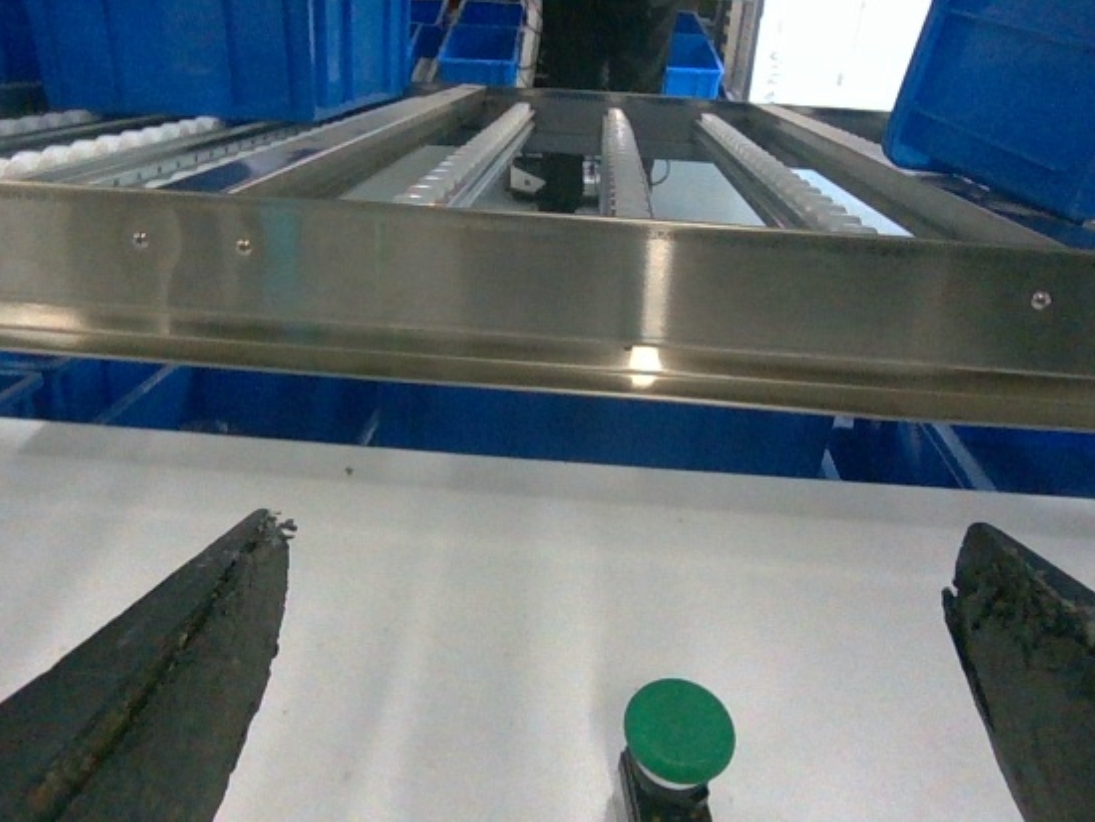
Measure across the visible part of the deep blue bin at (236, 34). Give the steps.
Actual span ≈ 46.9 cm
Edges: (34, 28), (407, 40)
Span in the image = √((407 - 34)² + (40 - 28)²) = 373 px
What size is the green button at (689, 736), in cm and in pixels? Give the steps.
Actual span ≈ 3.7 cm
Edges: (629, 706), (731, 757)
Span in the image = √((731 - 629)² + (757 - 706)²) = 114 px
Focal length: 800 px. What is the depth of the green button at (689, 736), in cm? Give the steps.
Distance from the camera = focal length × actual span / span in the image = 800 × 3.7 / 114 = 26.0 cm
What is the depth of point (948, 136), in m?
0.644
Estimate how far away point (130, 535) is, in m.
0.446
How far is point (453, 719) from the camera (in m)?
0.354
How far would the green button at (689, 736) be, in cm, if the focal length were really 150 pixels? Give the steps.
Distance from the camera = focal length × actual span / span in the image = 150 × 3.7 / 114 = 4.9 cm
